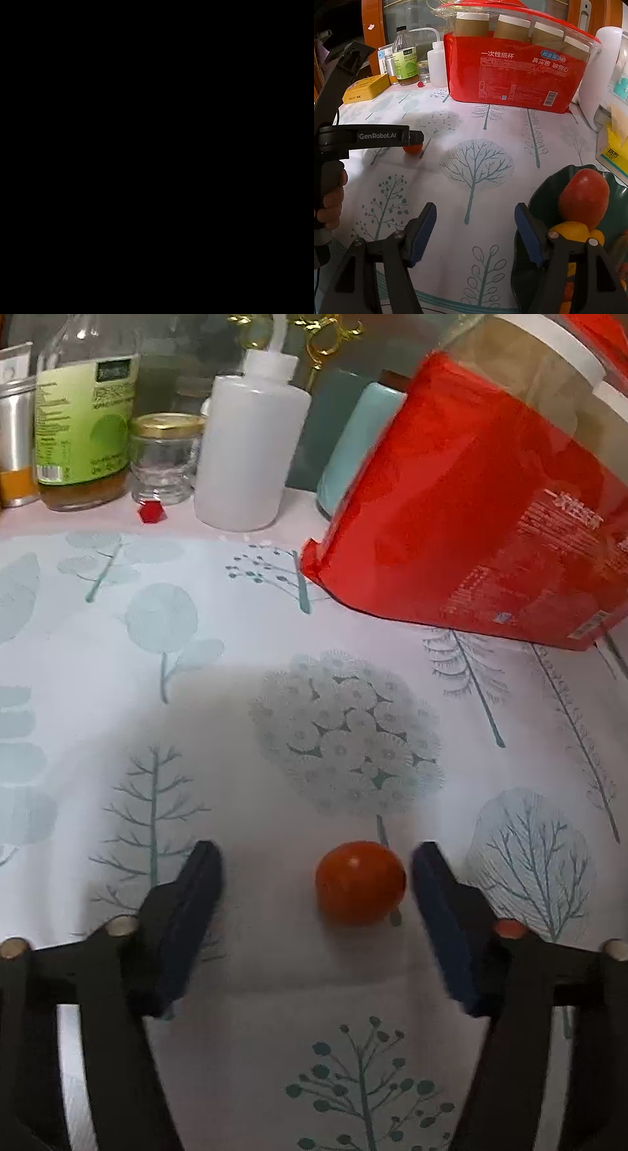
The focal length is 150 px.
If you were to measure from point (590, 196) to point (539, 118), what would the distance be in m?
0.212

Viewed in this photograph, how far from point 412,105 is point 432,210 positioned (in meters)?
0.272

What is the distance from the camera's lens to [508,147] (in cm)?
21.8

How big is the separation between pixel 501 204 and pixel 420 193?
3.89 inches

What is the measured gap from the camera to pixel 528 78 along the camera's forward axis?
23.3 centimetres

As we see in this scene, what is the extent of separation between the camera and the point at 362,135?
0.301 ft

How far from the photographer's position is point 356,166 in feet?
0.633

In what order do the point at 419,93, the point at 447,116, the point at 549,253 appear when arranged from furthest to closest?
the point at 419,93 > the point at 447,116 > the point at 549,253

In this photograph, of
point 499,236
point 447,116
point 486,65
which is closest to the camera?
point 499,236

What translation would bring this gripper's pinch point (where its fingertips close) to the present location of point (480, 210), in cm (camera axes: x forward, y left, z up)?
(3.0, -0.5, -1.5)

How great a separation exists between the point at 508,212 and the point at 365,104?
17.88 inches

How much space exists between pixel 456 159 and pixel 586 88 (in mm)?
363

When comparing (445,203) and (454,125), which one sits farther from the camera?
(454,125)

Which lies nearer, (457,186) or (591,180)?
(591,180)

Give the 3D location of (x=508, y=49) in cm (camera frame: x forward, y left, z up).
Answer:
(19.0, -5.9, 17.9)

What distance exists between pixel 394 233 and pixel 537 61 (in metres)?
0.297

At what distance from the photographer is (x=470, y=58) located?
212 millimetres

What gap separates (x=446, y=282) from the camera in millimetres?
104

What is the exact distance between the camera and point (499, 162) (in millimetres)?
200

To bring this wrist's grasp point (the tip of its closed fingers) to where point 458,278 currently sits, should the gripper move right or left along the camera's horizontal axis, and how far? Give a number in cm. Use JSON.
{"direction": "left", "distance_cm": 1.8}

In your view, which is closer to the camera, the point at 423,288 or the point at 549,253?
the point at 549,253

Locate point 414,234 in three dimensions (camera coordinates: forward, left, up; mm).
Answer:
(75, 34, -46)

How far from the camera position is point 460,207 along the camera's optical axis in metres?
0.159

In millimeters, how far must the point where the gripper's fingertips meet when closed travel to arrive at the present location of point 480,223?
34

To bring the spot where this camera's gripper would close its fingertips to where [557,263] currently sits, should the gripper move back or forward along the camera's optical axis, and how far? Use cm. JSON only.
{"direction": "back", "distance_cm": 7.8}

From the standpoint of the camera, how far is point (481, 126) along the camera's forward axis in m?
0.249

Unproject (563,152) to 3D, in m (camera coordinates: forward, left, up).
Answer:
(0.217, -0.157, 0.011)
